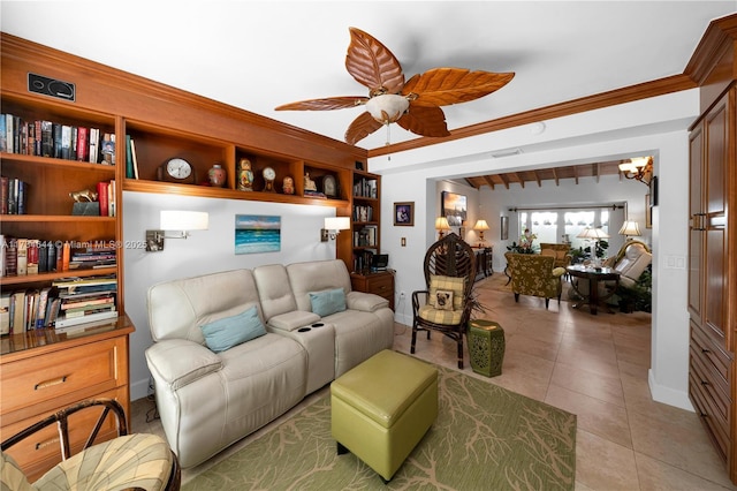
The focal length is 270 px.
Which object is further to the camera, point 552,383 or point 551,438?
point 552,383

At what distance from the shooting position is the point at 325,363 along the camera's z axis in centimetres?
242

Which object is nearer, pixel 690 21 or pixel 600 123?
pixel 690 21

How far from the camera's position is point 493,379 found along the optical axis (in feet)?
8.67

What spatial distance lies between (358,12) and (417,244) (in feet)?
9.66

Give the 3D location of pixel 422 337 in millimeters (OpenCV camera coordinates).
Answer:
(717, 1226, 3682)

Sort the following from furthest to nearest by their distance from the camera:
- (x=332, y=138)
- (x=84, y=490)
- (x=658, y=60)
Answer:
(x=332, y=138) > (x=658, y=60) > (x=84, y=490)

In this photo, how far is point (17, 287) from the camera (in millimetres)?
1872

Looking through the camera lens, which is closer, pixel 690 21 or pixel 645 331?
pixel 690 21

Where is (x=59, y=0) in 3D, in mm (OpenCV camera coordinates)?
(-1565, -1238, 1392)

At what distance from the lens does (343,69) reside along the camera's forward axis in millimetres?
1958

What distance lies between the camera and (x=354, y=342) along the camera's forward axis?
8.63 ft

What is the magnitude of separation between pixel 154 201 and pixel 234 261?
2.93 ft

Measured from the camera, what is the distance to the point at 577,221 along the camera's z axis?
7.94m

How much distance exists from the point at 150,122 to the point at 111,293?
4.39ft

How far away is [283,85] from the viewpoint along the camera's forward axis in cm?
218

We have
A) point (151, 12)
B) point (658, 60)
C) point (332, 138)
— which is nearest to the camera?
point (151, 12)

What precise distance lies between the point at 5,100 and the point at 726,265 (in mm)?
4488

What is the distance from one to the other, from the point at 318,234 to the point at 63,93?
2.51m

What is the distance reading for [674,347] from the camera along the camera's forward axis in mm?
2273

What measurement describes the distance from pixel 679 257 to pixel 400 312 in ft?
9.92

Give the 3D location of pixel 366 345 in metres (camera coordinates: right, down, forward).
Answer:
(-0.02, 1.00, 2.77)

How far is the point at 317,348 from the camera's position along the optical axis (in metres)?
2.34
